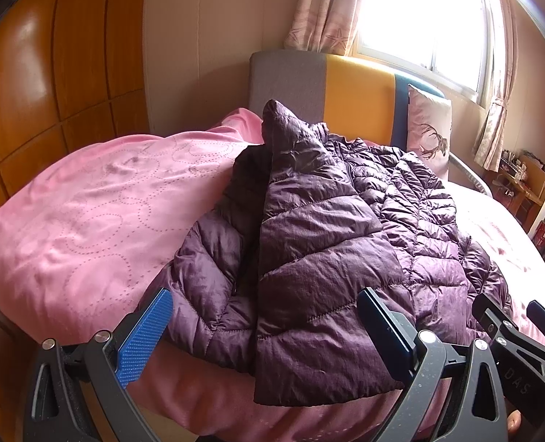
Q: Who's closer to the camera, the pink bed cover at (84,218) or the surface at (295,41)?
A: The pink bed cover at (84,218) is nearer.
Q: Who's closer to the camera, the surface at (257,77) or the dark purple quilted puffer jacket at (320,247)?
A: The dark purple quilted puffer jacket at (320,247) is nearer.
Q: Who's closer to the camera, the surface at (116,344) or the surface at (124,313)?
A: The surface at (116,344) is nearer.
